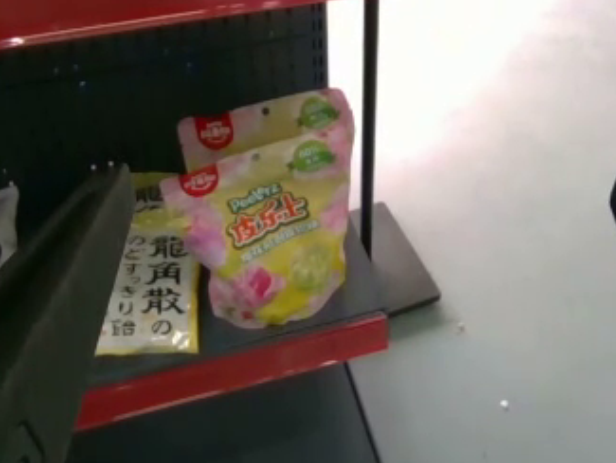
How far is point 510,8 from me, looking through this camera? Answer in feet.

7

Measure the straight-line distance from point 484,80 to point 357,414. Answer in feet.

4

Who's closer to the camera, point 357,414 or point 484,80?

point 357,414

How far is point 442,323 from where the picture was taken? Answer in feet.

5

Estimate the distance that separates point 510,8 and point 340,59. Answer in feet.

2

